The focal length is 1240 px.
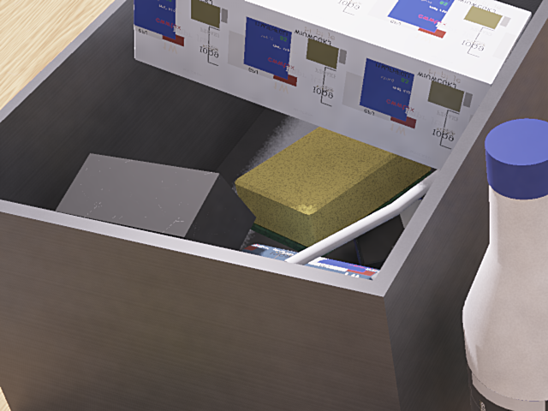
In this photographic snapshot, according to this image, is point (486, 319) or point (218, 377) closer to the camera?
point (486, 319)

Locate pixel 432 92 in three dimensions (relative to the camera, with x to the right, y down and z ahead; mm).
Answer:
(83, -59, 646)

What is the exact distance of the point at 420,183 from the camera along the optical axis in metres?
0.665

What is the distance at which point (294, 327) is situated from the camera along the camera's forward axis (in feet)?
1.822

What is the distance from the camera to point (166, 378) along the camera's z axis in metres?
0.631

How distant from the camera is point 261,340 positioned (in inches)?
22.55

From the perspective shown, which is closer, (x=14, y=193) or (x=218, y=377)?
(x=218, y=377)

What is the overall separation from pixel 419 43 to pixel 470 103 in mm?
41

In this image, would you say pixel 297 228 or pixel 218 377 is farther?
pixel 297 228

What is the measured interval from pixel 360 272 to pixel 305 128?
0.905ft

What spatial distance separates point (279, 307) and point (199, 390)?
9.5cm

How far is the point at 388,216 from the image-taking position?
0.644 meters

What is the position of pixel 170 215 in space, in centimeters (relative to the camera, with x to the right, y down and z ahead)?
(-5.4, 0.5, 64.4)

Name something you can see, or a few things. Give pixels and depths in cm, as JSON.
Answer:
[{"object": "block", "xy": [159, 200], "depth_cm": 65.5}]

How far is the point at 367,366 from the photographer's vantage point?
1.800 ft

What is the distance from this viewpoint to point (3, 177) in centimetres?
67.8

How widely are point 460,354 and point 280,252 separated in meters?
0.115

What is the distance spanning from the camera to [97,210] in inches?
26.52
